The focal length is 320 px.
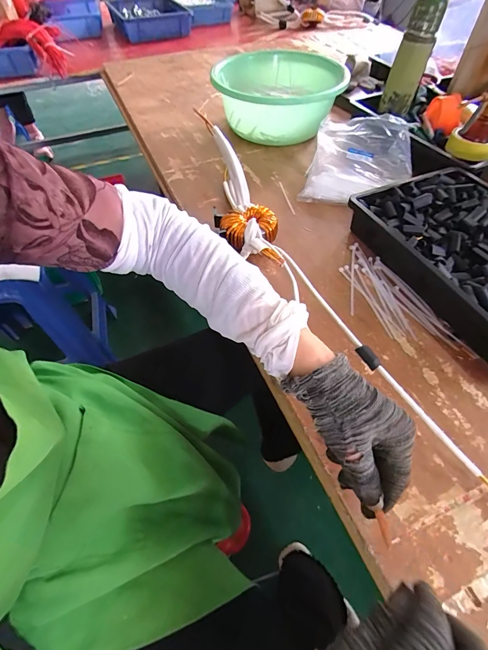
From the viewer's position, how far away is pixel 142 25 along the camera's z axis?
129.2cm

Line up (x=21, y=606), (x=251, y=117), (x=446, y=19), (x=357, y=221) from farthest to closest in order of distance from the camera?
1. (x=446, y=19)
2. (x=251, y=117)
3. (x=357, y=221)
4. (x=21, y=606)

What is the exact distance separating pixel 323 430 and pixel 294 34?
5.446ft

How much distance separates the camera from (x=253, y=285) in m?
0.290

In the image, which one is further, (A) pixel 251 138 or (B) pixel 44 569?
(A) pixel 251 138

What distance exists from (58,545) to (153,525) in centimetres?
12.7

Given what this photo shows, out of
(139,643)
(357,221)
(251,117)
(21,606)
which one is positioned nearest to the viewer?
(21,606)

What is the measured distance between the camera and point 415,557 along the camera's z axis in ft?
0.988

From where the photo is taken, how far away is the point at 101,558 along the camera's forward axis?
0.380 m

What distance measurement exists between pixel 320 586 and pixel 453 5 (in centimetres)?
143.7

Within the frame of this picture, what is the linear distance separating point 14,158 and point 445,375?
1.618 ft

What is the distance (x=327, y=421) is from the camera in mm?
247

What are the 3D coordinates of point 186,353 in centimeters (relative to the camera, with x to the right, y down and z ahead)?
(-13.3, 6.5, 74.9)

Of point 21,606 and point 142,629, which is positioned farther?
point 142,629

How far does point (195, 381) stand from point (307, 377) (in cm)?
52.6

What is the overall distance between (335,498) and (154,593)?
259 mm

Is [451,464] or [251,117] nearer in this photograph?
[451,464]

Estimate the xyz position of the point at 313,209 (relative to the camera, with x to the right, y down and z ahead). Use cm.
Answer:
(13.5, -22.7, 63.5)

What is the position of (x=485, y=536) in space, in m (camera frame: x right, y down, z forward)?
(0.231, 0.203, 0.310)

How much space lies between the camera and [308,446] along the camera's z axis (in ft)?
1.212

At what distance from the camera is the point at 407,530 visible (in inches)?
12.38

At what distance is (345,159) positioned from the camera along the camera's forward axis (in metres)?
0.657

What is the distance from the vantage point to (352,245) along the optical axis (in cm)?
55.8
